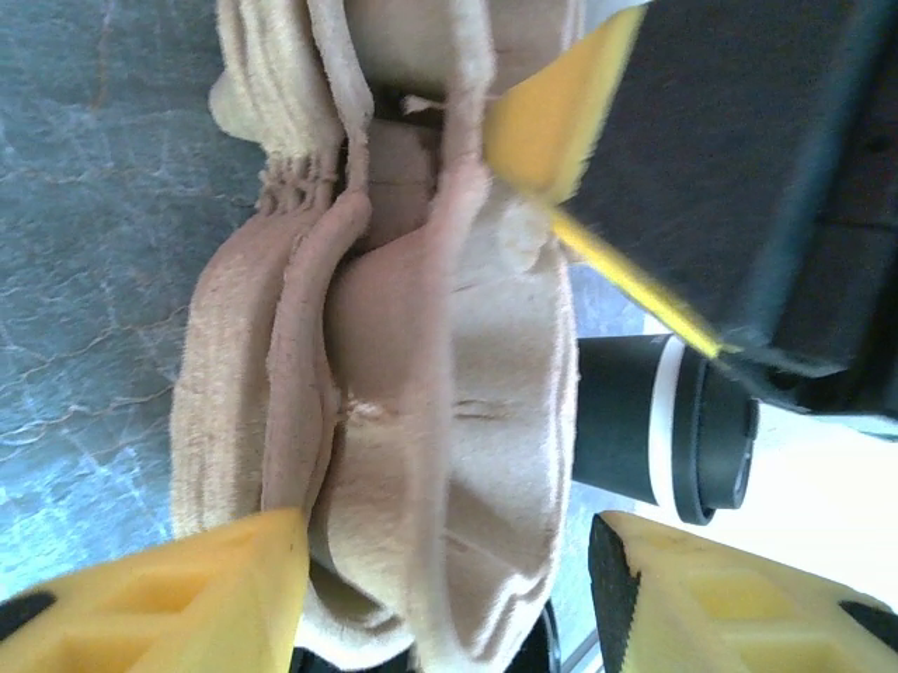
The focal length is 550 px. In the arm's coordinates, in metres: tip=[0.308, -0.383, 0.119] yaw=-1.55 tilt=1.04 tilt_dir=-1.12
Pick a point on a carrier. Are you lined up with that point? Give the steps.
Carrier: at (421, 393)
Spot straight below the gripper: (138, 452)
Gap right in the image ≈ -0.008 m (as if seen from straight overhead; perspective puts the point's pixel right of the landing spot)
Gap up in the image ≈ 0.027 m
Image right, in the arm's axes = (cos(yaw), sin(yaw)) = (cos(-1.55), sin(-1.55)) = (0.021, -1.000)
Image up, in the arm's axes = (-sin(yaw), cos(yaw)) = (1.000, 0.021)
Move = gap right * image right + gap up * image up = -0.008 * (0.021, -1.000) + 0.027 * (1.000, 0.021) = (0.027, 0.009) m
Target = tip + move = (0.308, -0.383) + (0.027, 0.009) = (0.335, -0.374) m
Distance to move = sqrt(0.027^2 + 0.009^2) = 0.028 m
Lined up (within 0.02 m)? 0.028 >= 0.02, so no
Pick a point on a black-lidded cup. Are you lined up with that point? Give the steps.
Black-lidded cup: at (660, 435)
Spot straight below the gripper: (138, 452)
Gap right in the image ≈ 0.153 m
Gap up in the image ≈ -0.016 m (as if seen from straight overhead; perspective puts the point's pixel above the landing spot)
Image right, in the arm's axes = (cos(yaw), sin(yaw)) = (cos(-1.55), sin(-1.55)) = (0.021, -1.000)
Image up, in the arm's axes = (-sin(yaw), cos(yaw)) = (1.000, 0.021)
Move = gap right * image right + gap up * image up = 0.153 * (0.021, -1.000) + (-0.016) * (1.000, 0.021) = (-0.013, -0.153) m
Target = tip + move = (0.308, -0.383) + (-0.013, -0.153) = (0.295, -0.536) m
Distance to move = sqrt((-0.013)^2 + (-0.153)^2) = 0.154 m
Lined up (within 0.02 m)? 0.154 >= 0.02, so no
